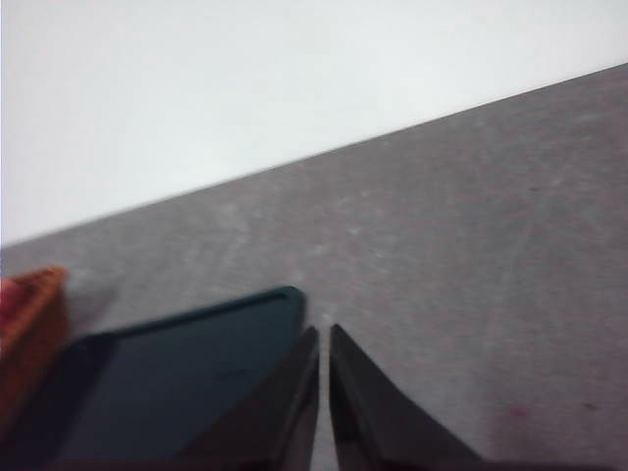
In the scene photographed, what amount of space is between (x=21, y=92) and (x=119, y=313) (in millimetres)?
440

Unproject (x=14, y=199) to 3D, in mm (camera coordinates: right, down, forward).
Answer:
(-550, -62, 795)

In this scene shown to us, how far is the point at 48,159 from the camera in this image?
751mm

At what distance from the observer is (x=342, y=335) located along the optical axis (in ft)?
0.377

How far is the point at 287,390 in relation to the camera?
0.286 feet

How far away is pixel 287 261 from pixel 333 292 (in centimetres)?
9.0

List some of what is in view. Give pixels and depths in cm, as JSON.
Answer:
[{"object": "black plate", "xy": [173, 388], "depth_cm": 36.1}, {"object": "table", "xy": [471, 266], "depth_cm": 37.7}]

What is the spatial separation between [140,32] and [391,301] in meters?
0.541

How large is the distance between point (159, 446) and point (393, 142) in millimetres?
515

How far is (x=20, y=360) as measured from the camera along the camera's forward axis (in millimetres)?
421

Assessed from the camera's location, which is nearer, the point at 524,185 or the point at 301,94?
the point at 524,185

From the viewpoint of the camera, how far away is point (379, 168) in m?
0.611

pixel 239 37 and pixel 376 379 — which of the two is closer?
pixel 376 379

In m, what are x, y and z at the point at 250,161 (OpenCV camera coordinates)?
(-0.119, -0.122, 0.740)

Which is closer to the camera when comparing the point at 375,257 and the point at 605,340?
the point at 605,340

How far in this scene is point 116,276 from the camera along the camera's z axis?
22.90 inches

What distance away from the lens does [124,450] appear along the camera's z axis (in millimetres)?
321

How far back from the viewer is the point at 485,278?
0.360 meters
